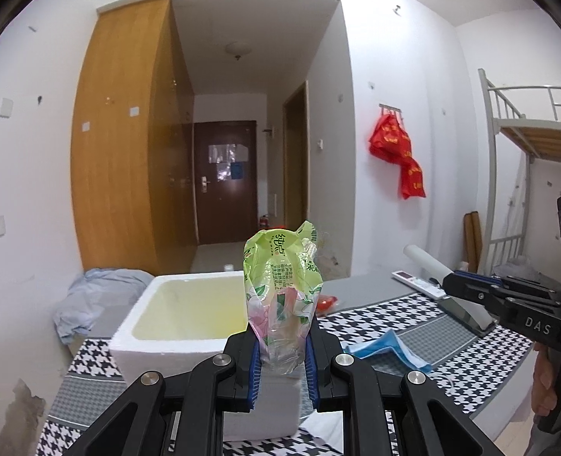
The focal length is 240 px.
1. If I'm looking through this camera, how far away is the box seen at (187,333) in meters? Roughly is fine. Digits only.
0.3
2. If I'm looking through this camera, how far away is the point at (452,172) in meters? Roughly is fine. Digits only.
1.7
3. If I'm looking through this camera, how far away is the point at (238,59) in meters? Roughly is fine. Digits only.
2.3
4. If I'm looking through this camera, how far away is the point at (81,307) in meters? Roughly is fine. Digits only.
0.9
5. If I'm looking through this camera, how far away is the green pack seen at (282,288) in meters? Roughly is fine. Digits only.
0.1
6. If I'm looking through this camera, how far away is the point at (466,150) in meters? Roughly is fine. Digits only.
1.7
7. Has the point at (180,270) got more than 3 meters of space between it and the camera? Yes or no?
no
